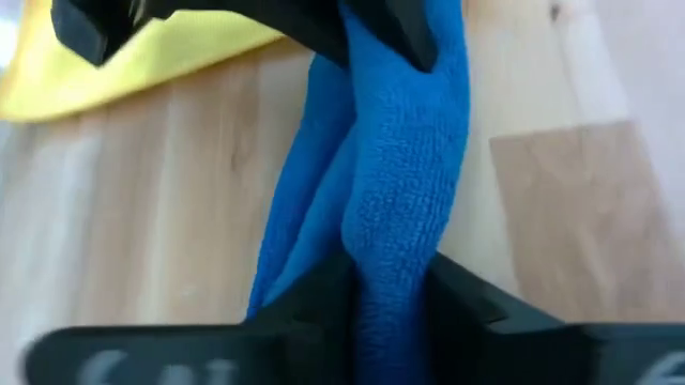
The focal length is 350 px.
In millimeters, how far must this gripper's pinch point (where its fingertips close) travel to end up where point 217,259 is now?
54

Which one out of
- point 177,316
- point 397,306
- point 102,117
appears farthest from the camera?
point 102,117

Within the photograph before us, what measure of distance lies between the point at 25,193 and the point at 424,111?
16.2 centimetres

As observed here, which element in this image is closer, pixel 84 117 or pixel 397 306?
pixel 397 306

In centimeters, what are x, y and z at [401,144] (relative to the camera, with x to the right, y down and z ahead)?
(1.4, -1.3, 8.9)

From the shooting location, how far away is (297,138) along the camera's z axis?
121 mm

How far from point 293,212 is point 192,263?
4.2 centimetres

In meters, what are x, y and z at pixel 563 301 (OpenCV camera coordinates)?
(0.061, 0.029, 0.096)

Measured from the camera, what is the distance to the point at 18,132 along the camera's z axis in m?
0.15

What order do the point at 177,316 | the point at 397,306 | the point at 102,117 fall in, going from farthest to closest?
the point at 102,117 > the point at 177,316 > the point at 397,306

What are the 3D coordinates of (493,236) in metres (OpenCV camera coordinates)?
(0.044, 0.012, 0.103)

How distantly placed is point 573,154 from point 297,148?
0.287 feet

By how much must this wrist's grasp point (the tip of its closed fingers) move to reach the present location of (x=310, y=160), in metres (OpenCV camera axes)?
(-0.022, -0.031, 0.005)

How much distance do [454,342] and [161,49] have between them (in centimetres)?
15.6

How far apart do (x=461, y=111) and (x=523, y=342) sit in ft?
0.22

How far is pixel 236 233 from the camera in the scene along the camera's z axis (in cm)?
11.9

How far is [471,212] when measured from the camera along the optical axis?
106mm

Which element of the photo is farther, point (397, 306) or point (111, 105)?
point (111, 105)

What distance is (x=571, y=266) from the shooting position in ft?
0.32

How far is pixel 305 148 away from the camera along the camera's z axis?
117 mm

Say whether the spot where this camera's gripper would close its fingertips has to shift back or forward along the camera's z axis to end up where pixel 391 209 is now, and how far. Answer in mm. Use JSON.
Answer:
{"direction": "back", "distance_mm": 24}

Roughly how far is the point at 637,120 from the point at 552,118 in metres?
0.02

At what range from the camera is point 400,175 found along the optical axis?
8.7cm

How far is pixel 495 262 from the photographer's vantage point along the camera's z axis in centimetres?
10.1

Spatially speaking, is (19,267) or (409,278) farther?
(19,267)

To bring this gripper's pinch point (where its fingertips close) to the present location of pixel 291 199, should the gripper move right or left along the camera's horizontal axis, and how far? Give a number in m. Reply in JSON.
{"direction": "left", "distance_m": 0.028}

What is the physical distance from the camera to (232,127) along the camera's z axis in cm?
13.0
